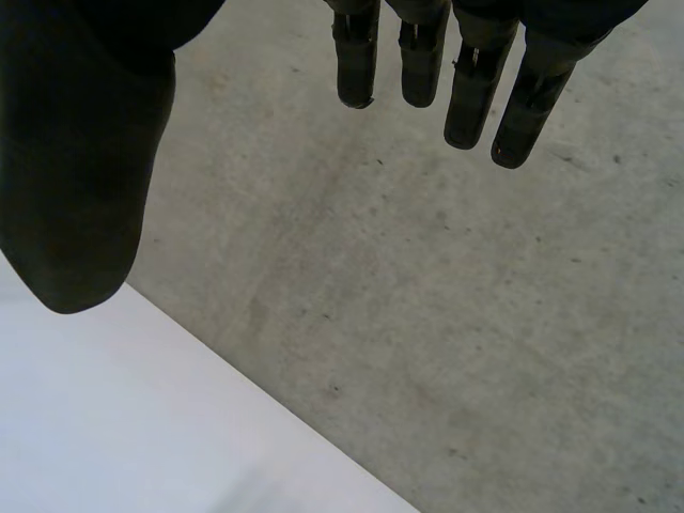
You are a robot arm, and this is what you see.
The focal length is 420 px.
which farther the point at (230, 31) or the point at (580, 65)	the point at (230, 31)
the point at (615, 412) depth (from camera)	582 mm
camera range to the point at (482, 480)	625 mm
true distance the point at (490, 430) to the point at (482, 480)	77 mm
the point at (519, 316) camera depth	615 mm
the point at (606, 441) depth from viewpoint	584 mm
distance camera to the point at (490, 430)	623 mm
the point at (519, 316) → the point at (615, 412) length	179 mm
